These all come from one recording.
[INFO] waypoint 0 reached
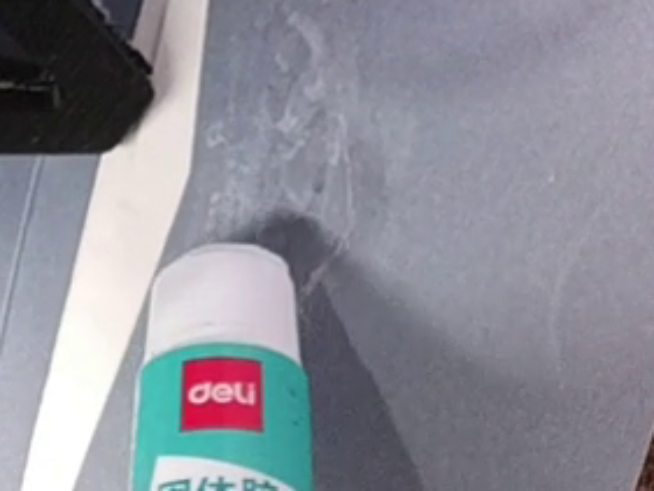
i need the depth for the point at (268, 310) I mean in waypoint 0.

About 10.4 centimetres

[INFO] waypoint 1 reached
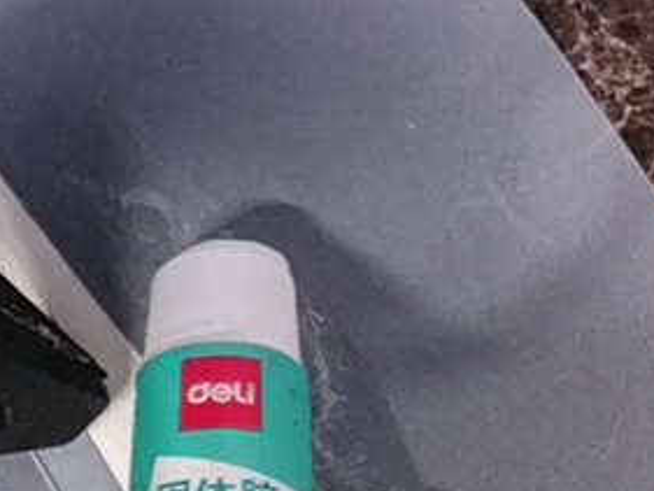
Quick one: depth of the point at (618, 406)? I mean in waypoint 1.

About 11.9 centimetres

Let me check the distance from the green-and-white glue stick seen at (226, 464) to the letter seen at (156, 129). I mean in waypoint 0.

About 6.2 centimetres

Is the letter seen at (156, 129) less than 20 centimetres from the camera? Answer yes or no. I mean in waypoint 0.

Yes

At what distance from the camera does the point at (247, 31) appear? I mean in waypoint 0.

About 12.5 centimetres

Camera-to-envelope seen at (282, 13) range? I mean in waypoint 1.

About 12.4 centimetres

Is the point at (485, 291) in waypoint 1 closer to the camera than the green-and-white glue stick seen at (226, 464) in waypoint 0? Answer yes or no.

No

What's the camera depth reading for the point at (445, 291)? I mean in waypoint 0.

About 12.1 centimetres

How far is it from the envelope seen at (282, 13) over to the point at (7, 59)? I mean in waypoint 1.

About 5.0 centimetres

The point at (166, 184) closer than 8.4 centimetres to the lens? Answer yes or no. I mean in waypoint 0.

No

